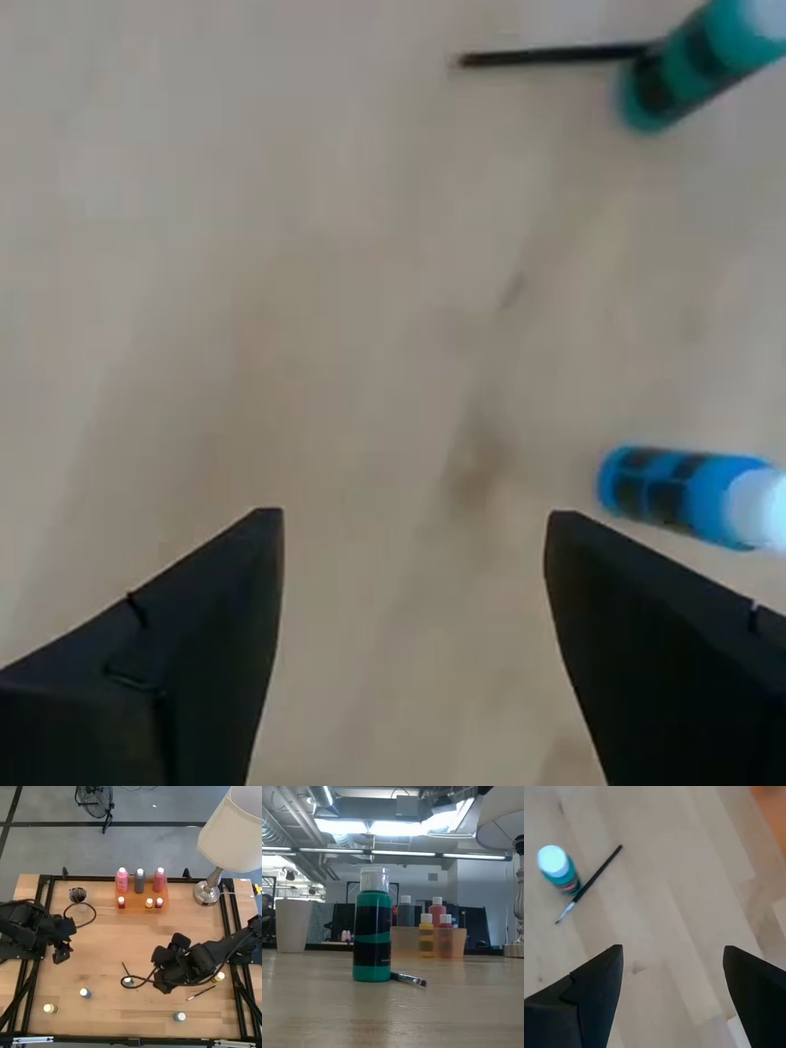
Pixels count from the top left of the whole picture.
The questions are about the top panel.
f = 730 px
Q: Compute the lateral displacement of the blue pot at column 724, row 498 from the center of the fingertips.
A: 4.7 inches right
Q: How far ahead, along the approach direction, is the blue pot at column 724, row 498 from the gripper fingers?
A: 5.0 inches
